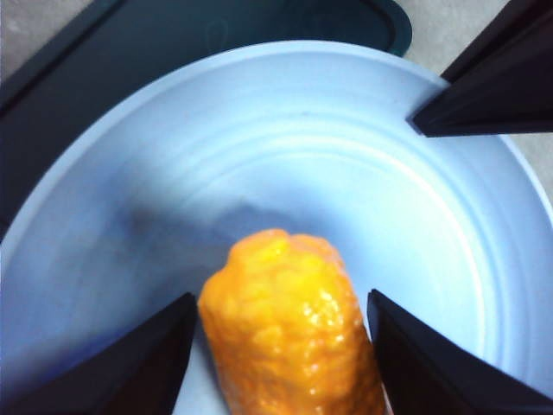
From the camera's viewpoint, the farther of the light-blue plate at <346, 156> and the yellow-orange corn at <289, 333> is the light-blue plate.
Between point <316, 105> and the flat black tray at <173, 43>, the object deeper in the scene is the flat black tray at <173, 43>.
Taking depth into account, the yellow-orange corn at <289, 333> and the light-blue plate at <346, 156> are 3.0 inches apart.
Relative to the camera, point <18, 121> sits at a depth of 8.5 inches.
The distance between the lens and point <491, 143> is 5.5 inches.
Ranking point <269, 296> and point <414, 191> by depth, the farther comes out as point <414, 191>.
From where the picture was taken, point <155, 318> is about 4.0 inches away.
